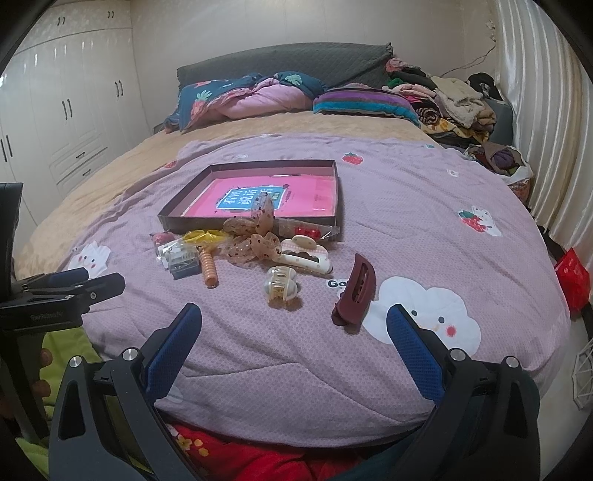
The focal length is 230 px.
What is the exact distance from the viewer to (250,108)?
123.1 cm

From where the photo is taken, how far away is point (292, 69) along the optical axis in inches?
64.19

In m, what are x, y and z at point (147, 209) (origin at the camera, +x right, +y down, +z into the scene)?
(-0.345, -0.080, 0.449)

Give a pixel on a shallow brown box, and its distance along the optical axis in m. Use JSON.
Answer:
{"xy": [178, 219], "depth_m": 0.341}

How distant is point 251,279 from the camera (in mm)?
279

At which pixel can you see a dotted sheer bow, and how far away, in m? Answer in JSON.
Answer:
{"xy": [252, 241], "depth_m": 0.282}

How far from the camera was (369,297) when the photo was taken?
0.239 metres

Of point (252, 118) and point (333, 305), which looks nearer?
point (333, 305)

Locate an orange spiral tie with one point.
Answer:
(208, 268)

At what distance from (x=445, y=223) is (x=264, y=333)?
13.28 inches

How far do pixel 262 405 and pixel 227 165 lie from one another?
1.626ft

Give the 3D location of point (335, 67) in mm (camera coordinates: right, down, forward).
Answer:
(368, -1586, 1580)

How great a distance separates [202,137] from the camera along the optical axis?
1.015m

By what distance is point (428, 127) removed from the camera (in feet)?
4.237

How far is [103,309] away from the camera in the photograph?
24.6 centimetres

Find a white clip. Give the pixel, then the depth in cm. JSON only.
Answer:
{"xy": [306, 259], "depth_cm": 27.7}

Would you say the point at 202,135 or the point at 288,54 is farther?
the point at 288,54

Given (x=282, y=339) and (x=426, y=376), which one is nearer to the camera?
(x=426, y=376)

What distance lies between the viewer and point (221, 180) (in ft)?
1.692

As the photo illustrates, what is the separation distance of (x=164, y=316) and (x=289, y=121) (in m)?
1.062

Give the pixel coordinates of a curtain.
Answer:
(549, 122)

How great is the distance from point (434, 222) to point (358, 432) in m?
0.335
